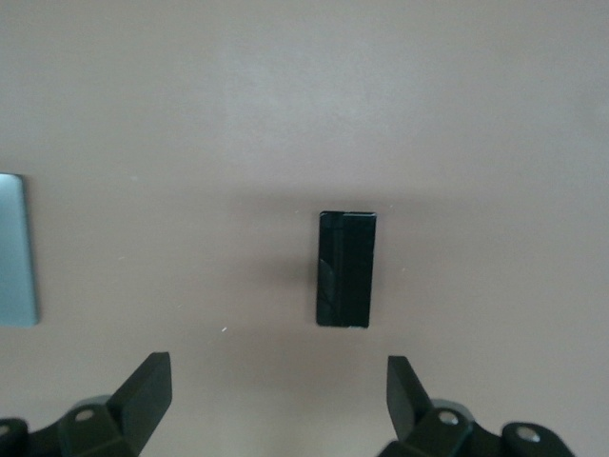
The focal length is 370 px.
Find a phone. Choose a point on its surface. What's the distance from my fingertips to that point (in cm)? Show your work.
Where the fingertips would meet: pixel (282, 364), depth ≈ 16.4 cm
Phone: pixel (346, 270), depth ≈ 47.5 cm
Forward = object depth - fingertip depth = 47.5 - 16.4 = 31.1 cm
Right of the fingertips ≈ 6.2 cm
Down from the fingertips ≈ -0.7 cm
Straight-line distance = sqrt(forward^2 + right^2 + down^2) = sqrt(31.1^2 + 6.2^2 + (-0.7)^2) = 31.7 cm
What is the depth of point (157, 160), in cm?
46.1
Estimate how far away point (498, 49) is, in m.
0.421
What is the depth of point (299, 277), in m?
0.493
